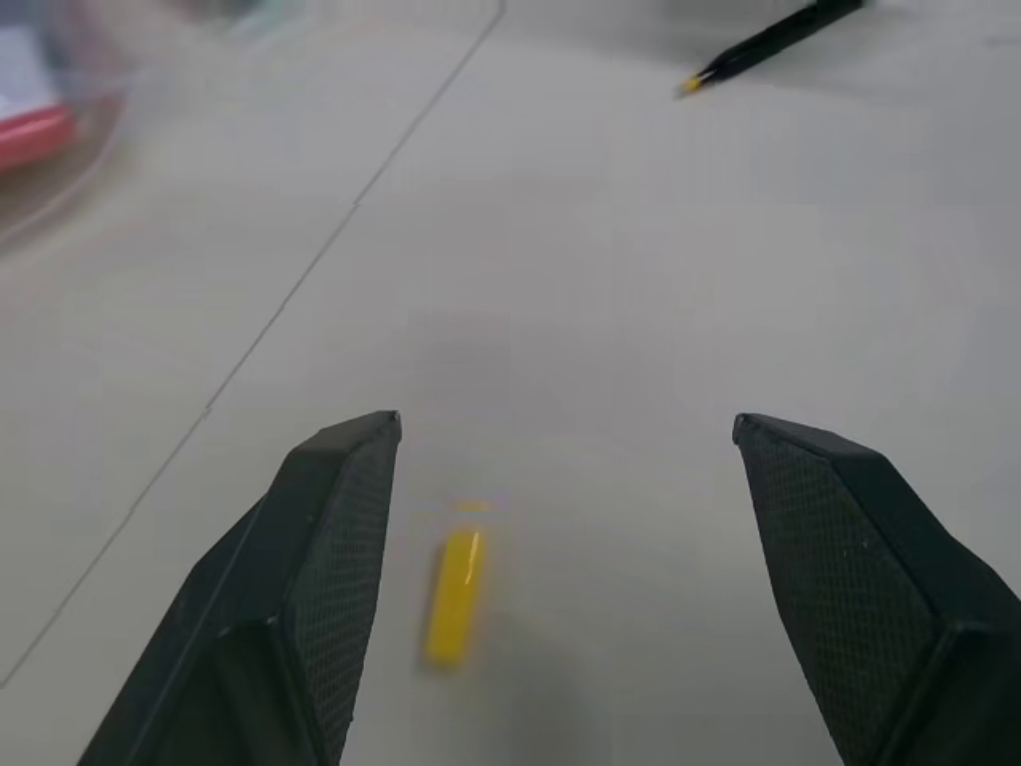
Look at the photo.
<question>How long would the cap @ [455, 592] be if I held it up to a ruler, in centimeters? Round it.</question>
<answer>approx. 4 cm</answer>
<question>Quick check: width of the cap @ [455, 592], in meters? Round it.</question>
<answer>approx. 0.01 m</answer>
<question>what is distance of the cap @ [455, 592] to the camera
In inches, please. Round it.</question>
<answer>approx. 7 in</answer>
